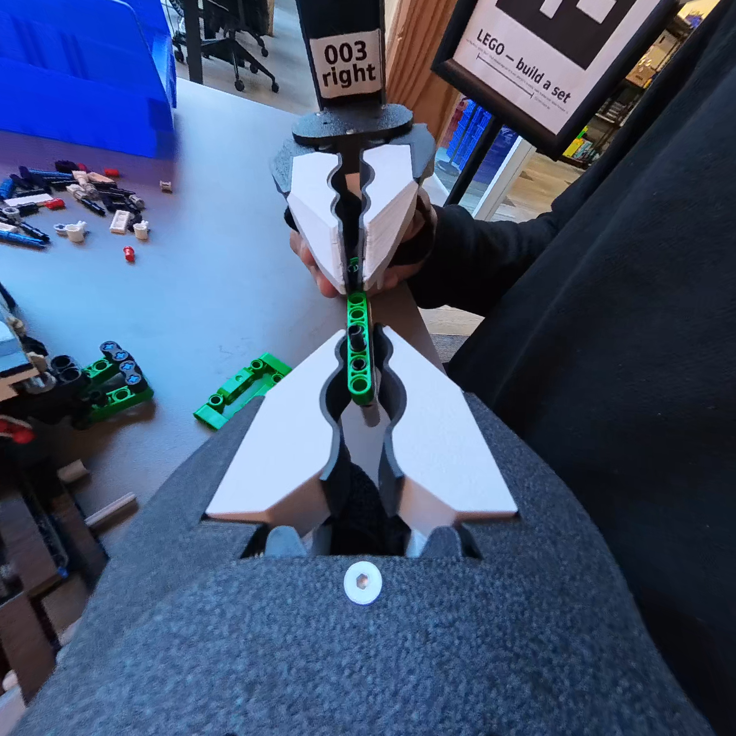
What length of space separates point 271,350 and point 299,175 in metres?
0.10

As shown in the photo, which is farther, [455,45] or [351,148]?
[455,45]

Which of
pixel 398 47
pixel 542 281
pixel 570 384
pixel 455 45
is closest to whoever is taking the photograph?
pixel 570 384

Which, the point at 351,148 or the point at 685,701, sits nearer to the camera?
the point at 685,701

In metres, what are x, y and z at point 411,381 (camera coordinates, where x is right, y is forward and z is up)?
(0.014, 0.100, -0.005)

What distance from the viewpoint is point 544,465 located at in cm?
7.4

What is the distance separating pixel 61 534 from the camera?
118 millimetres

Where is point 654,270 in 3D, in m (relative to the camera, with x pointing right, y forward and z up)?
(0.157, 0.169, 0.053)

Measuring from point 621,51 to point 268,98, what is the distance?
120.09 inches

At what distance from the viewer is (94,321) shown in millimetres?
180

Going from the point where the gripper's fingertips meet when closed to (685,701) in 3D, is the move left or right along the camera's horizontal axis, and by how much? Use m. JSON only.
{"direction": "right", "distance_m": 0.043}

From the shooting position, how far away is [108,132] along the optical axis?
0.27 meters

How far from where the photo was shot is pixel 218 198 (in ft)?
0.95

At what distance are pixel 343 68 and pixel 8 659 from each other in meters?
0.29

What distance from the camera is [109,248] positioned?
0.21 meters

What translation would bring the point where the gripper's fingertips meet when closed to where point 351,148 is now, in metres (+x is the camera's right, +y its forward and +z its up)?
(-0.010, 0.025, 0.112)

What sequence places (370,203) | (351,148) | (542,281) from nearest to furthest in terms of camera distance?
(370,203)
(351,148)
(542,281)

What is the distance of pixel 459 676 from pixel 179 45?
3.74 m

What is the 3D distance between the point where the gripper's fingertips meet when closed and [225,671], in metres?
0.13

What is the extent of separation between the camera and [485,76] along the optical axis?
18.13 inches

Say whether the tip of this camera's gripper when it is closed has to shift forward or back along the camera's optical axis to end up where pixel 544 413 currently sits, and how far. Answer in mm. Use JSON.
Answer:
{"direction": "forward", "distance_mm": 58}

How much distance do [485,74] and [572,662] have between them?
0.65 metres

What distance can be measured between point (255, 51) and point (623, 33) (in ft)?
14.09

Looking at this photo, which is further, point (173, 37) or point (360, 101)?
point (173, 37)

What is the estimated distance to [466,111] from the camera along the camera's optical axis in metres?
2.83

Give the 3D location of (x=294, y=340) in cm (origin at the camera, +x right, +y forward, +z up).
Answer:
(-5.2, 21.9, 1.9)

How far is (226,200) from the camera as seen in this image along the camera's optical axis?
29.0cm
